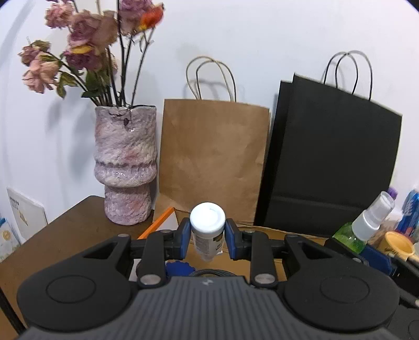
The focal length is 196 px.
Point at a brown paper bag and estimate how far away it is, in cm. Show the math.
Pixel: (212, 162)
Endpoints: (161, 134), (266, 144)
Size in the image = sqrt((266 - 161)^2 + (144 - 134)^2) = 105 px
Real size ≈ 20.6 cm
Depth = focal length * real size / size in the image = 196 * 20.6 / 105 = 38.5 cm
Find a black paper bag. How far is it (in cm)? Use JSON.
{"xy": [332, 157], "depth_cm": 27.9}
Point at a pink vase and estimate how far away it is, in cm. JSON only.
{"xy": [126, 167], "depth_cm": 33.4}
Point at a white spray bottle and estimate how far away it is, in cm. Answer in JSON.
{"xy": [207, 230], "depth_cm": 13.0}
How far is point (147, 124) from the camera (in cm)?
33.7
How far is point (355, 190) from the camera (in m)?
0.28
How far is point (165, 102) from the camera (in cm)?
37.2
